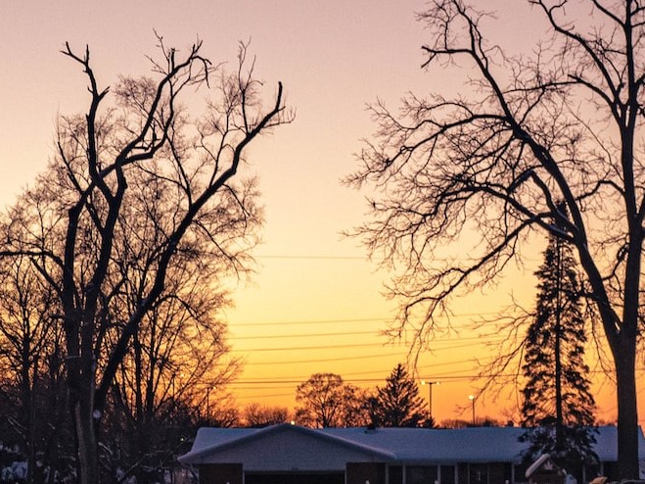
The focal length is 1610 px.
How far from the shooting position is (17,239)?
71.6 meters

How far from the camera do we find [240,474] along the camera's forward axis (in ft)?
244

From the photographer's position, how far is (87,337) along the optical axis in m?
44.1

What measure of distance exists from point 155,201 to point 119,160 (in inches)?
818

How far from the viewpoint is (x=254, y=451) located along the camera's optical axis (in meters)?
74.6

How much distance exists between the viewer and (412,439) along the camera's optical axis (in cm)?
7864

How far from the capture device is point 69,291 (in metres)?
44.4

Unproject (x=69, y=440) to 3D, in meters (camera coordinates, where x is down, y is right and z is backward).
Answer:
(9.76, -12.46, -81.90)

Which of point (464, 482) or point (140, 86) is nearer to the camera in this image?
point (140, 86)

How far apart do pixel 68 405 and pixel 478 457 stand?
65.2ft

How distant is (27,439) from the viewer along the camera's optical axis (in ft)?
268

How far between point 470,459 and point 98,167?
120 feet

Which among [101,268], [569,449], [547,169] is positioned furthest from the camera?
[569,449]

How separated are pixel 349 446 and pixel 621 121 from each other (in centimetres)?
4047

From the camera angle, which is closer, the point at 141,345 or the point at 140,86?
the point at 140,86

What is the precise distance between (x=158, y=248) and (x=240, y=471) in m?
19.7

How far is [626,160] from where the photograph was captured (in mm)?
36051

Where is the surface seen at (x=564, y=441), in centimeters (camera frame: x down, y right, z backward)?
(908, 1103, -7338)

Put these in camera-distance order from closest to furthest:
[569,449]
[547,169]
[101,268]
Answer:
1. [547,169]
2. [101,268]
3. [569,449]

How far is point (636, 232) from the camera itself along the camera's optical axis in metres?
35.8

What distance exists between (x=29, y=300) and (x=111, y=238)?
37626 millimetres

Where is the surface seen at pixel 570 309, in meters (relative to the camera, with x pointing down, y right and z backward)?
(3.26, 11.97, -77.49)

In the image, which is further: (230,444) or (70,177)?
(230,444)
